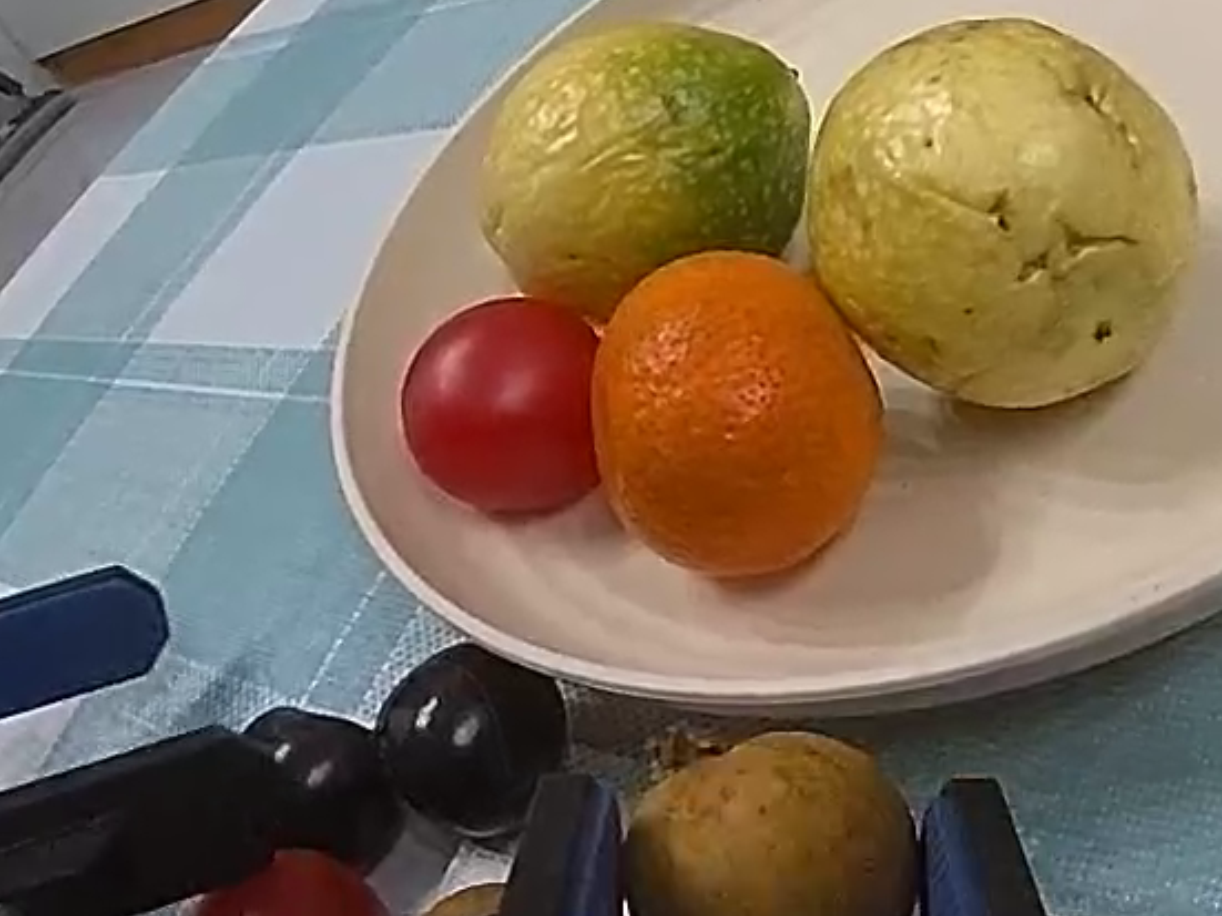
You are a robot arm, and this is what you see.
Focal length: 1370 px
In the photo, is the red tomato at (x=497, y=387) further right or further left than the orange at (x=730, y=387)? left
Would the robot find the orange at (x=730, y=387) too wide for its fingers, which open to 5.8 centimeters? nope
